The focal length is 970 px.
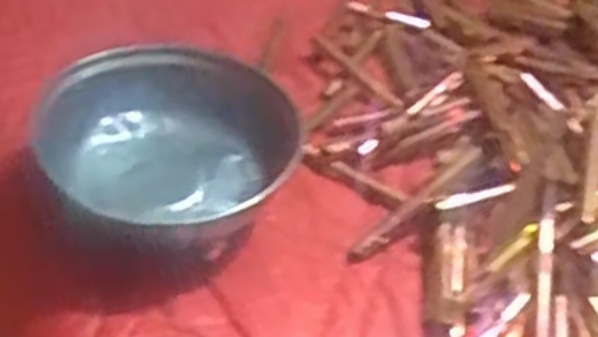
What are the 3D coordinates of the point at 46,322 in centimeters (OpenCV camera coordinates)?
(-13.1, 8.0, 49.6)

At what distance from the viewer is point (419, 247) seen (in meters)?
0.526

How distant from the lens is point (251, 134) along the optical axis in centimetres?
55.5

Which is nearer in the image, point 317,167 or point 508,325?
point 508,325

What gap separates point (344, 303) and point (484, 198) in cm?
9.7

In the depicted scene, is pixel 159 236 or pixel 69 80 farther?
pixel 69 80

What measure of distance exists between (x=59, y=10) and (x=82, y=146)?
1.118 ft

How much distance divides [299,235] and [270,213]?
0.078 feet

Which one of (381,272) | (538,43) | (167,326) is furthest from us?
(538,43)

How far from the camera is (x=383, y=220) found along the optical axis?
21.03 inches

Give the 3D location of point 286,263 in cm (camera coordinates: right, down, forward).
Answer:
(-0.7, 5.1, 51.5)

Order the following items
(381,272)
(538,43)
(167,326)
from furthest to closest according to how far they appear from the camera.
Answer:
(538,43), (381,272), (167,326)

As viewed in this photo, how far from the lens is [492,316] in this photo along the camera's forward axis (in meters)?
0.491

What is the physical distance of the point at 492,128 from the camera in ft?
1.874

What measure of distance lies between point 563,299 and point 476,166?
0.091 metres

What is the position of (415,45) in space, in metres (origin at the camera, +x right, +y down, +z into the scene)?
(0.082, -0.086, 0.681)

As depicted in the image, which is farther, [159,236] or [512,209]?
[512,209]

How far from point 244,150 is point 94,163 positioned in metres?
0.086

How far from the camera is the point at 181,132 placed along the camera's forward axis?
57.6cm

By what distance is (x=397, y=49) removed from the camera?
2.227 ft

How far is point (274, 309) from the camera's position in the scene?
49.2cm

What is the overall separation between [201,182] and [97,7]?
372mm

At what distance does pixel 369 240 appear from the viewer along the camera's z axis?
526 mm
